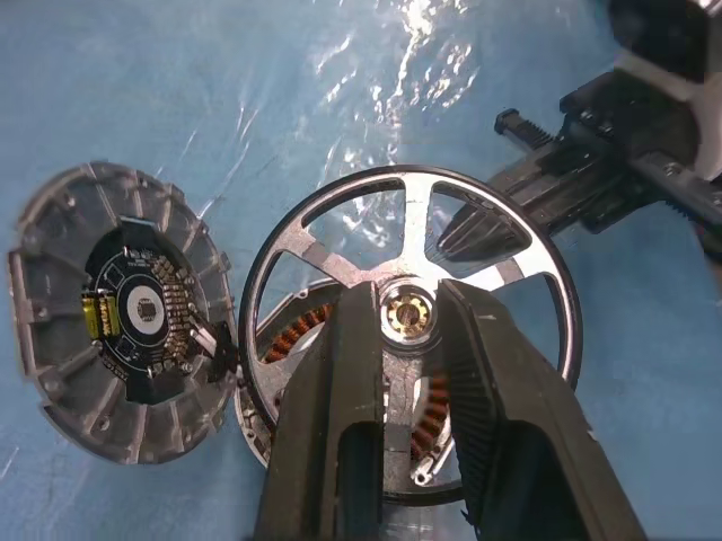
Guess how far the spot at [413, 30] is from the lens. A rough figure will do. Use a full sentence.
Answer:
The spot at [413, 30] appears at a camera distance of 39 cm.
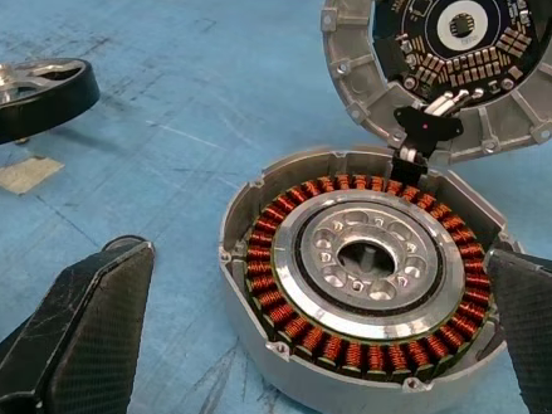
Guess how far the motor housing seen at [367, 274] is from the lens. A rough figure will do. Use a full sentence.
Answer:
The motor housing seen at [367, 274] appears at a camera distance of 15 cm.
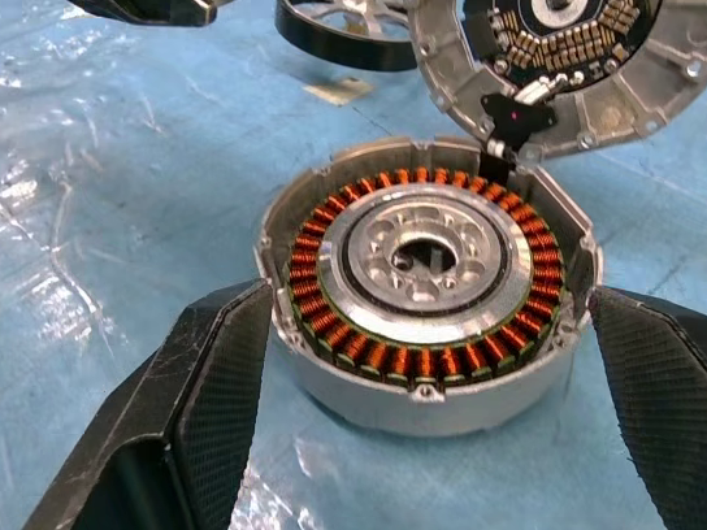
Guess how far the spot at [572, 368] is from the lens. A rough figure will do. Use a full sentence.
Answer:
The spot at [572, 368] appears at a camera distance of 15 cm.
